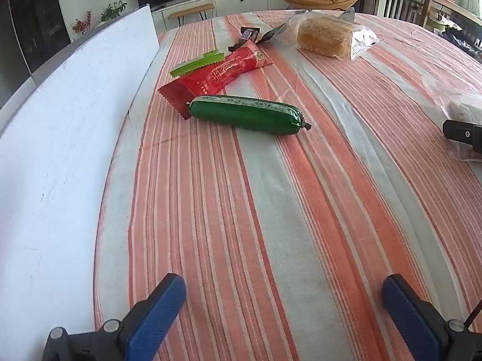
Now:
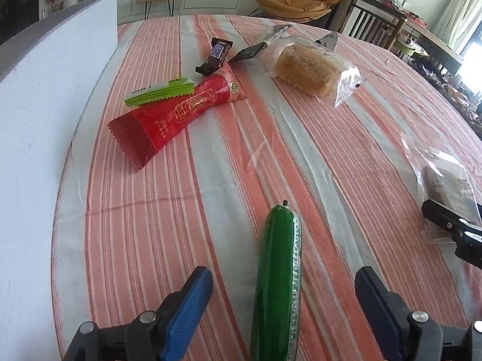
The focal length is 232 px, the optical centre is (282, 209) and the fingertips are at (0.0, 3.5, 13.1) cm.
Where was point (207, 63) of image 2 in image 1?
[237, 43]
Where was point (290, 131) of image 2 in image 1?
[313, 81]
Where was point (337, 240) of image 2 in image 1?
[357, 150]
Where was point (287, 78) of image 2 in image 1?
[309, 46]
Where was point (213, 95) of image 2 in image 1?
[242, 61]
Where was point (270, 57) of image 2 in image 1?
[292, 33]
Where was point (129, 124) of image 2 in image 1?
[176, 87]
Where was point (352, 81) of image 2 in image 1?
[366, 40]
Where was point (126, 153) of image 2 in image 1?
[174, 107]
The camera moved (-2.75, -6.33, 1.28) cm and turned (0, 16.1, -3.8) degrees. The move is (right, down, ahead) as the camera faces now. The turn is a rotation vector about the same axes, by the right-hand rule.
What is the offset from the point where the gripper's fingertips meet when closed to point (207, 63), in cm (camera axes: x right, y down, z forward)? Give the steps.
Match in image 1: (237, 43)
Lens distortion: too large to triangulate
Depth by eye ≈ 21.0 cm
Right of the camera ≈ -8.2 cm
Down from the camera ≈ -16.1 cm
From the fingertips = (right, down, depth) - fingertips = (-8.2, -16.1, 21.0) - (0.0, 3.5, 13.1) = (-8.2, -19.6, 7.9) cm
Between the fingers? no
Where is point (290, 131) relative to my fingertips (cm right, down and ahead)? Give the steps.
Match in image 1: (313, 81)
Lens distortion: too large to triangulate
Depth by eye ≈ 20.4 cm
Right of the camera ≈ 0.8 cm
Down from the camera ≈ -7.1 cm
From the fingertips = (right, down, depth) - fingertips = (0.8, -7.1, 20.4) - (0.0, 3.5, 13.1) = (0.8, -10.6, 7.3) cm
Between the fingers? no
